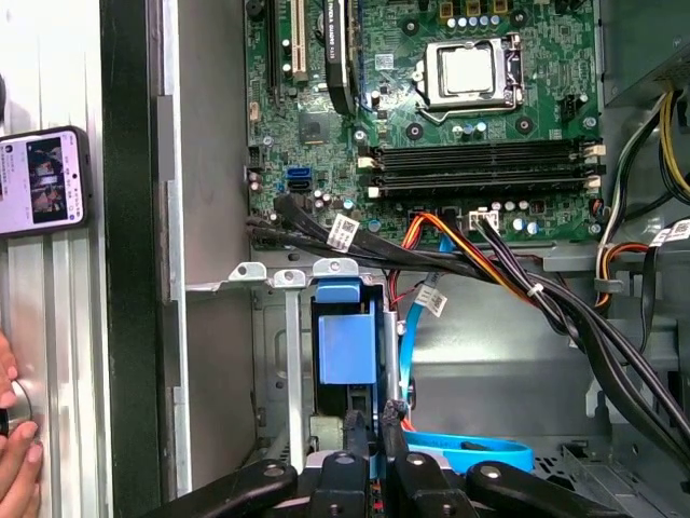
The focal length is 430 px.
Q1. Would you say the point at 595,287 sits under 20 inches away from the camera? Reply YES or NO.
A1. YES

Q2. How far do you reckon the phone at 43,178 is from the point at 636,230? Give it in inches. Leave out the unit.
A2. 17.3

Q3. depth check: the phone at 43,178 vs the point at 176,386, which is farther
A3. phone at 43,178

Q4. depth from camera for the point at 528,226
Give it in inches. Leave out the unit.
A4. 11.1

